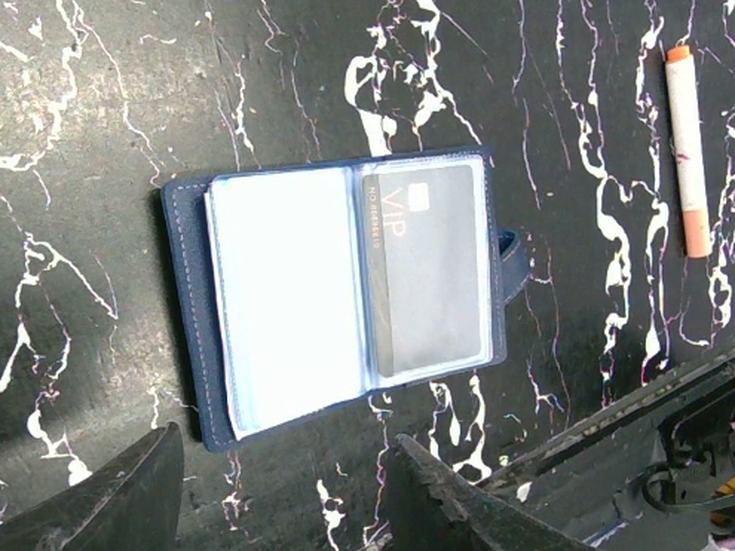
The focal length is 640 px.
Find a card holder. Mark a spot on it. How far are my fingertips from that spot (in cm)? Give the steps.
Where the fingertips would meet: pixel (279, 439), depth ≈ 14.9 cm
Card holder: pixel (321, 323), depth ≈ 26.1 cm
Ahead = object depth − fingertip depth = 26.1 − 14.9 = 11.2 cm
Right of the fingertips ≈ 1.5 cm
Down from the fingertips ≈ -3.4 cm
Distance = √(ahead² + right² + down²) = √(11.2² + 1.5² + (-3.4)²) = 11.8 cm
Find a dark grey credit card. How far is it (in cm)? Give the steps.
Position in the image: (425, 248)
Opposite edges: (419, 168), (435, 364)
Apparent size = √((435 − 419)² + (364 − 168)²) = 197 px
True size ≈ 8.5 cm
Depth = focal length × true size ÷ apparent size = 640 × 8.5 ÷ 197 = 27.6 cm
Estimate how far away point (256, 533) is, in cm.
27.8
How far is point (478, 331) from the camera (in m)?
0.295
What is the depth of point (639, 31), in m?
0.344
